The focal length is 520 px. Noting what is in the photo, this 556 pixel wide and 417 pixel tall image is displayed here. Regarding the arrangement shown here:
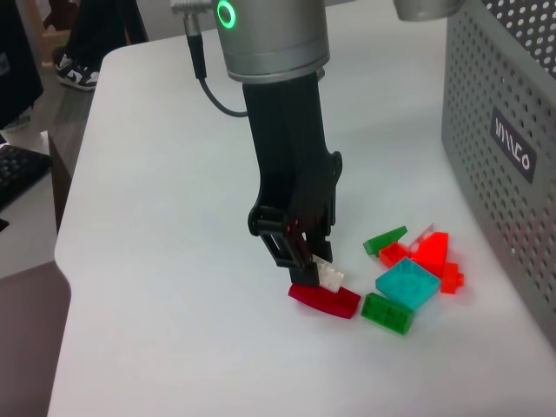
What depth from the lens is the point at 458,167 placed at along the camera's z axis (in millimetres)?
412

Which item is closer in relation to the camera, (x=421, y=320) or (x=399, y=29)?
(x=421, y=320)

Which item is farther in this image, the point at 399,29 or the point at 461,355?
the point at 399,29

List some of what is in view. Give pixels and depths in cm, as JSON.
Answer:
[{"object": "block", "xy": [323, 301], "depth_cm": 36.3}]

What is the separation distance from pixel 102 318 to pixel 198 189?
147 millimetres

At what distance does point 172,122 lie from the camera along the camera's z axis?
0.574 meters

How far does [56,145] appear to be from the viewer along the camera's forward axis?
1.989 meters

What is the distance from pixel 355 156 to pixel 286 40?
0.239 meters

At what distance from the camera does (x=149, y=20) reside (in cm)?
82.1

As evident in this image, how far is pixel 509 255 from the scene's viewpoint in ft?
1.122

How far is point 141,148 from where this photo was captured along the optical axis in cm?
54.9

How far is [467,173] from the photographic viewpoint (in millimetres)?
391

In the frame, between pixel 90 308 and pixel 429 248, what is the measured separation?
0.257 metres

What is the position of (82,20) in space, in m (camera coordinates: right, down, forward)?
(-0.851, -0.814, 2.258)

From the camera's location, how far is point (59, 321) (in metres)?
0.806

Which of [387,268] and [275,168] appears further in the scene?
[387,268]

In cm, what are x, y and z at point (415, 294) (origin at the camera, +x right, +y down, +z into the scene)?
(9.0, 5.6, 35.9)

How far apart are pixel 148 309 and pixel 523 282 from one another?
10.24 inches
